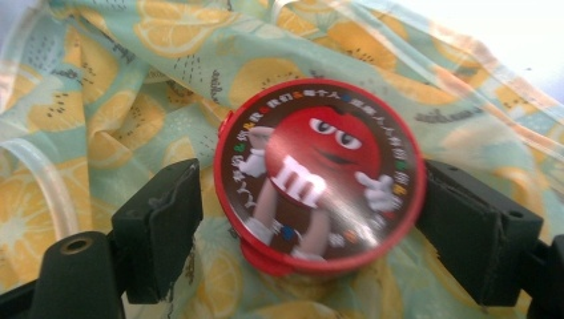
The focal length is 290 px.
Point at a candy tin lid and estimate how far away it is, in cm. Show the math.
Pixel: (318, 165)
Edges: (228, 216), (410, 134)
Apparent span = √((410 - 228)² + (216 - 134)²) = 200 px
Real span ≈ 6.1 cm
Depth = focal length · real span / apparent span = 290 · 6.1 / 200 = 8.8 cm
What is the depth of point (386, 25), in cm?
14.7
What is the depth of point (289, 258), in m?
0.07
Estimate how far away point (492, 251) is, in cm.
6.5
